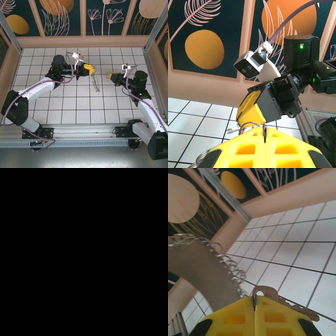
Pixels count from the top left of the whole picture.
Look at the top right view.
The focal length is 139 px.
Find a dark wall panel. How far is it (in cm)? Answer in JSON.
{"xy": [204, 49], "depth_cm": 62.7}
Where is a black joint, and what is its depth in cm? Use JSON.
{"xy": [301, 45], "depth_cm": 26.1}
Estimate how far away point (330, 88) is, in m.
0.292
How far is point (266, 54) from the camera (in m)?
0.247
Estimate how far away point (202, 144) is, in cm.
44.5
